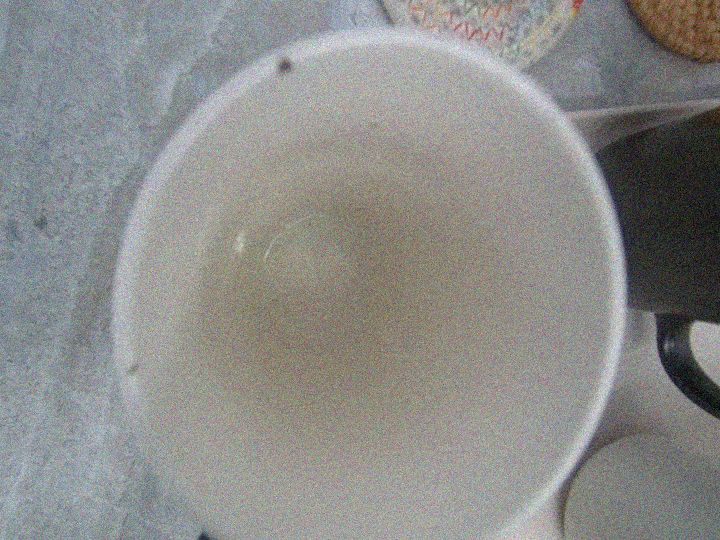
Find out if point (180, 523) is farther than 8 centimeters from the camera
Yes.

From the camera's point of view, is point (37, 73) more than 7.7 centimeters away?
Yes.

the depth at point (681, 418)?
It's roughly 20.7 centimeters from the lens.

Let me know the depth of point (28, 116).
It's about 12.7 centimeters away.

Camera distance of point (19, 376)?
Roughly 13.0 centimeters from the viewpoint.

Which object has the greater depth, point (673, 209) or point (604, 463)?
Probably point (604, 463).

